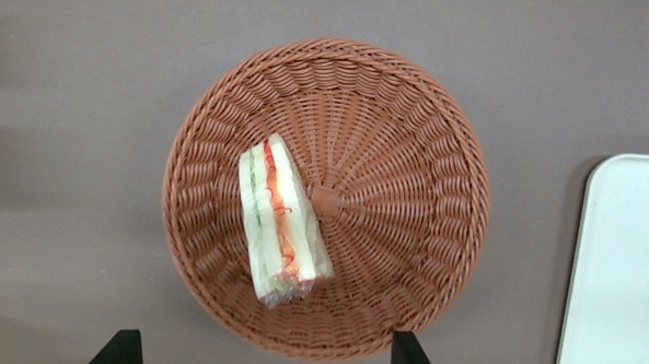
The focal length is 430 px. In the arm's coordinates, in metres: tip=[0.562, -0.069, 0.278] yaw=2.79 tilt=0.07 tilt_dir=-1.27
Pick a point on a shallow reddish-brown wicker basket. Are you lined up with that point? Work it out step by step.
Shallow reddish-brown wicker basket: pixel (382, 143)
Spot straight below the gripper: (293, 246)
Offset right in the picture ≈ 0.081 m
Offset up in the picture ≈ 0.079 m
Picture right, in the arm's axes = (cos(yaw), sin(yaw)) = (cos(2.79), sin(2.79)) = (-0.939, 0.344)
Picture up, in the arm's axes = (-sin(yaw), cos(yaw)) = (-0.344, -0.939)
Move = offset right × picture right + offset up × picture up = 0.081 × (-0.939, 0.344) + 0.079 × (-0.344, -0.939) = (-0.103, -0.046) m
New position = tip + move = (0.562, -0.069) + (-0.103, -0.046) = (0.459, -0.115) m
Length of the move = √((-0.103)² + (-0.046)²) = 0.113 m
Lined up (within 0.02 m)? 0.113 ≥ 0.02, so no
